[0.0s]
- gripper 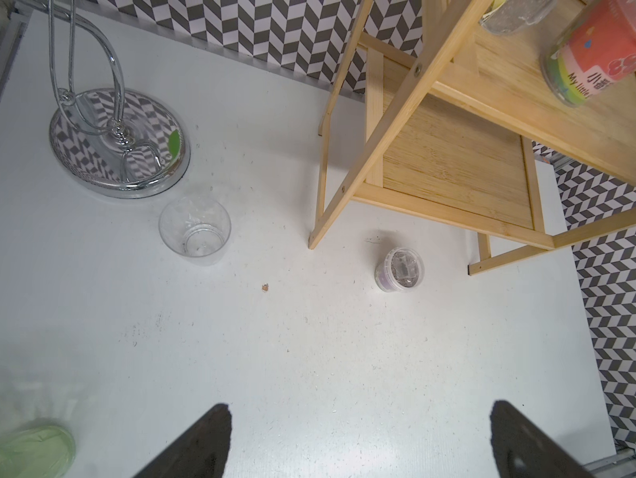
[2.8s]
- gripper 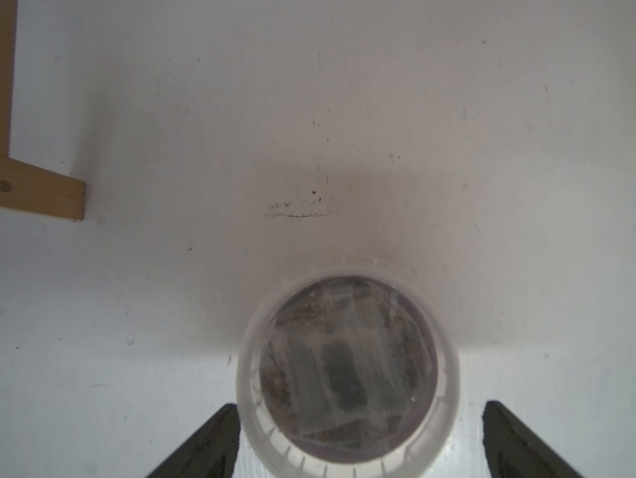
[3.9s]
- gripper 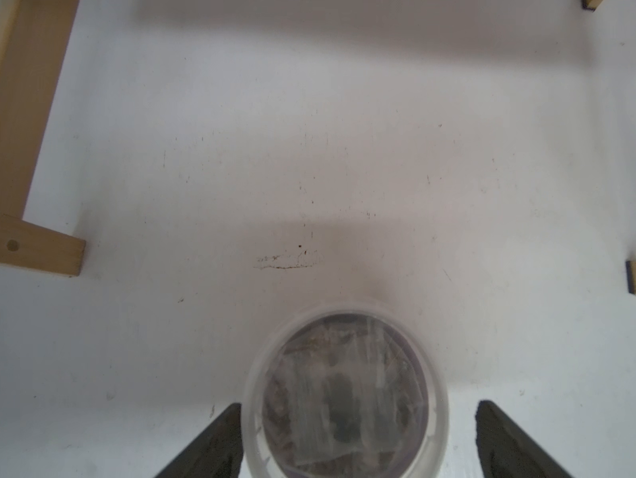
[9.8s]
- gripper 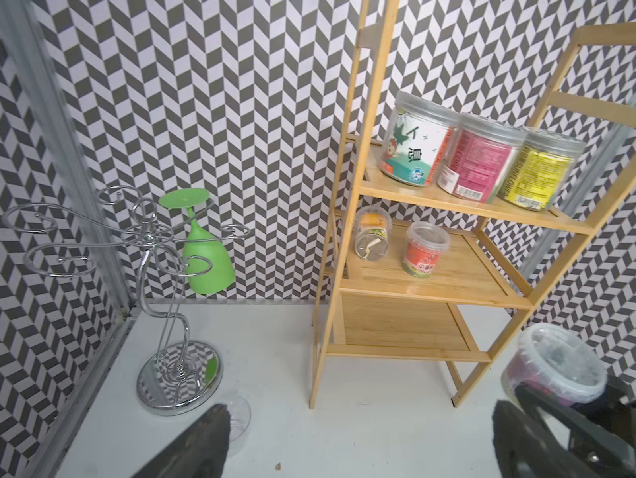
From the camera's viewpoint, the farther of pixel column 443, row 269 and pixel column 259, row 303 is pixel column 259, row 303.
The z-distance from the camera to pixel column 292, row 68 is 0.510 m.
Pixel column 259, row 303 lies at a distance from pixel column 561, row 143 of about 0.693 m.
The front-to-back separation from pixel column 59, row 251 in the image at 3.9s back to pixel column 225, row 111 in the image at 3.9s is 0.030 m.
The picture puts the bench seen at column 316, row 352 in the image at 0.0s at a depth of 0.402 m.
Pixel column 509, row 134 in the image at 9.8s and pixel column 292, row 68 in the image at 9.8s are 0.381 m apart.
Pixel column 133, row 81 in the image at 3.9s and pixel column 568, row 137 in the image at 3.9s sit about 0.282 m from each other.
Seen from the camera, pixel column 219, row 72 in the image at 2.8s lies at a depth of 0.150 m.
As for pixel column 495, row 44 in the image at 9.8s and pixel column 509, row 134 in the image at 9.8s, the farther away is pixel column 495, row 44 in the image at 9.8s.
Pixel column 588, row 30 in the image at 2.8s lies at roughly 0.135 m from the camera.
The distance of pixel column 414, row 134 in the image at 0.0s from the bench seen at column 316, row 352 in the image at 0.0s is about 0.323 m.
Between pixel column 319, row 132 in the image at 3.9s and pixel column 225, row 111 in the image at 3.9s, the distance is 0.060 m.
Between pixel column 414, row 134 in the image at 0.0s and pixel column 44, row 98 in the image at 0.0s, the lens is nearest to pixel column 414, row 134 in the image at 0.0s.
